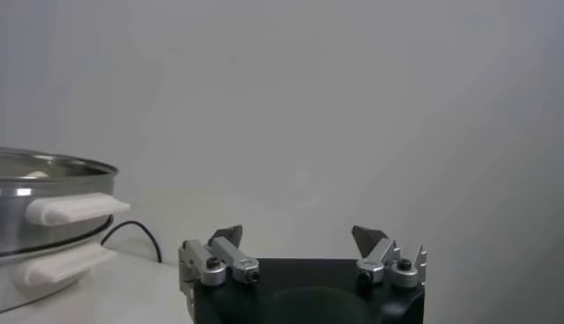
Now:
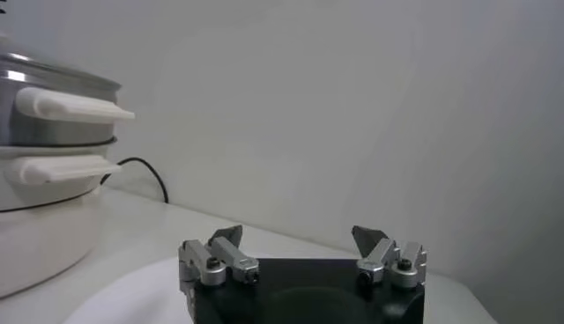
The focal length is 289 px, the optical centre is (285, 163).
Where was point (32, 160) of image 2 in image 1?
[36, 263]
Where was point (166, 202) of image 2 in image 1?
[160, 260]
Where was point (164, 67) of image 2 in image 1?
[156, 133]
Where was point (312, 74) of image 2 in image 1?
[292, 138]
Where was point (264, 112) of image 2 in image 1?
[250, 173]
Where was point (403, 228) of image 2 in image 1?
hidden
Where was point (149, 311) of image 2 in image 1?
out of view
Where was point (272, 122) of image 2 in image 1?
[258, 182]
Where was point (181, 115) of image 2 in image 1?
[173, 177]
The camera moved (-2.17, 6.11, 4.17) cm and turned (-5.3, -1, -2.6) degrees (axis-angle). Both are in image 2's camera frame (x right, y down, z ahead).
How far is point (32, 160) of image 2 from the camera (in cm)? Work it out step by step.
In image 1: (36, 263)
Lens distortion: small
Without the rotation = (36, 263) rotated by (5.3, 1, 2.6) degrees = (47, 222)
Shift in y = 222 - 160 = 62 px
Pixels from centre = 222 - 163 = 59 px
Depth = (focal length * move down - pixels from centre * move ahead) / shift = (289 * 6.11 - 59 * 4.17) / 62 = (1765.79 - 246.03) / 62 = 1519.76 / 62 = 24.5 cm
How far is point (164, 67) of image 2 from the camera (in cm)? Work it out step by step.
In image 1: (156, 133)
Lens distortion: small
Without the rotation = (156, 133) rotated by (5.3, 1, 2.6) degrees = (162, 100)
Shift in y = 100 - 67 = 33 px
Pixels from centre = 100 - 163 = -63 px
Depth = (focal length * move down - pixels from centre * move ahead) / shift = (289 * 6.11 - (-63) * 4.17) / 33 = (1765.79 - (-262.71)) / 33 = 2028.5 / 33 = 61.5 cm
